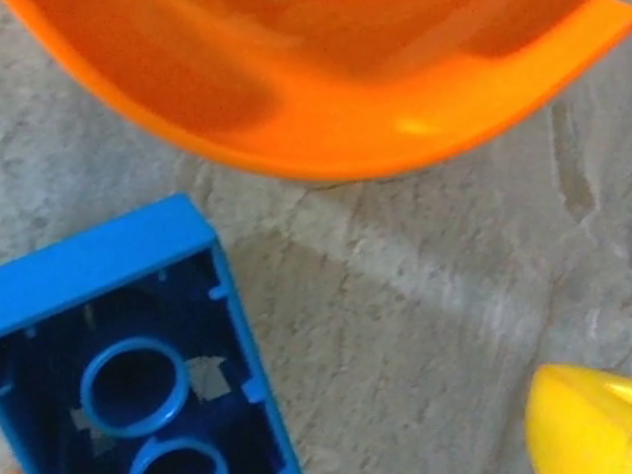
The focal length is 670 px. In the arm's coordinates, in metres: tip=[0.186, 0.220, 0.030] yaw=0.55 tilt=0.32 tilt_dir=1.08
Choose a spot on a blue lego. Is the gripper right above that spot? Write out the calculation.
Blue lego: pixel (106, 345)
Where the gripper would land: (250, 402)
Offset right in the image ≈ -0.019 m
Offset up in the image ≈ 0.015 m
Image right, in the arm's axes = (cos(yaw), sin(yaw)) = (cos(0.55), sin(0.55)) = (0.853, 0.523)
Image up, in the arm's axes = (-sin(yaw), cos(yaw)) = (-0.523, 0.853)
Move = offset right × image right + offset up × image up = -0.019 × (0.853, 0.523) + 0.015 × (-0.523, 0.853) = (-0.024, 0.003) m
New position = tip + move = (0.186, 0.220) + (-0.024, 0.003) = (0.162, 0.223) m
Distance to move = √((-0.024)² + 0.003²) = 0.024 m
Lined up (within 0.02 m)? 0.024 ≥ 0.02, so no
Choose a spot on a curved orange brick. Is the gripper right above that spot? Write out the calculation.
Curved orange brick: pixel (283, 38)
Where the gripper would land: (250, 402)
Offset right in the image ≈ 0.009 m
Offset up in the image ≈ 0.049 m
Image right, in the arm's axes = (cos(yaw), sin(yaw)) = (cos(0.55), sin(0.55)) = (0.853, 0.523)
Image up, in the arm's axes = (-sin(yaw), cos(yaw)) = (-0.523, 0.853)
Move = offset right × image right + offset up × image up = 0.009 × (0.853, 0.523) + 0.049 × (-0.523, 0.853) = (-0.018, 0.047) m
New position = tip + move = (0.186, 0.220) + (-0.018, 0.047) = (0.168, 0.267) m
Distance to move = √((-0.018)² + 0.047²) = 0.050 m
Lined up (within 0.02 m)? 0.050 ≥ 0.02, so no
